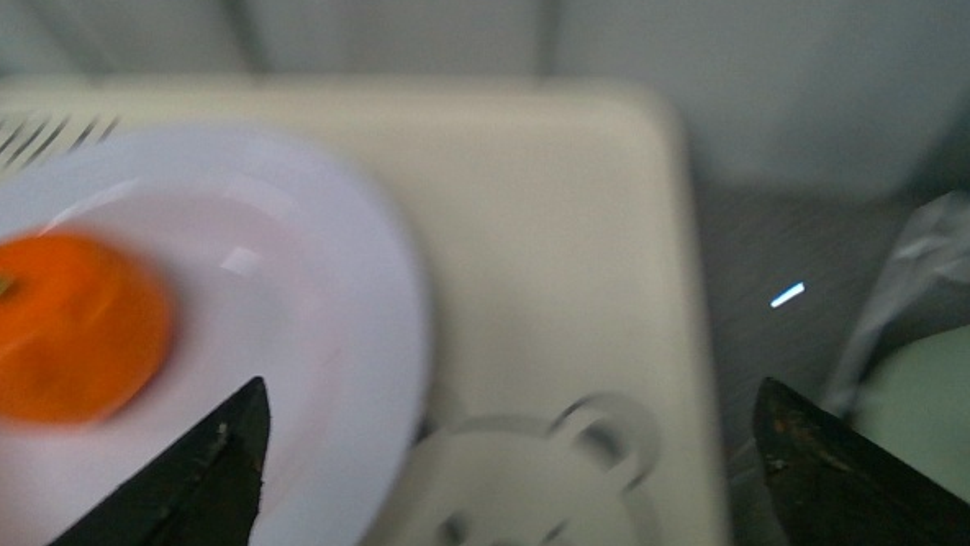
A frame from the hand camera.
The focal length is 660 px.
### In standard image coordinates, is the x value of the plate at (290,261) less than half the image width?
yes

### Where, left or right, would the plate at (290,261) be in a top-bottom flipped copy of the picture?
left

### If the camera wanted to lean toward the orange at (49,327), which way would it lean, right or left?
left

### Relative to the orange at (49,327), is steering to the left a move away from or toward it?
toward

